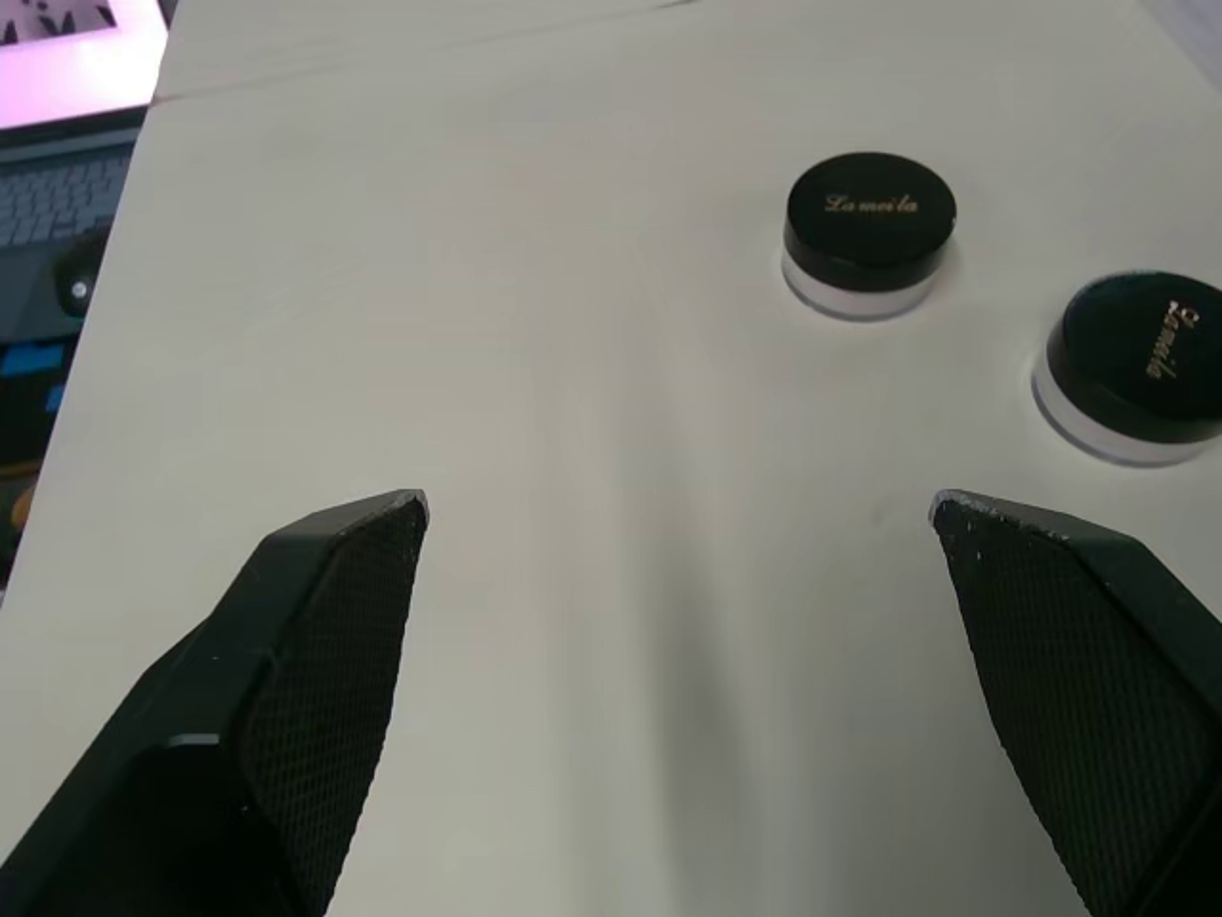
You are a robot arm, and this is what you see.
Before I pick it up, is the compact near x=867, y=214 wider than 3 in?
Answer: no
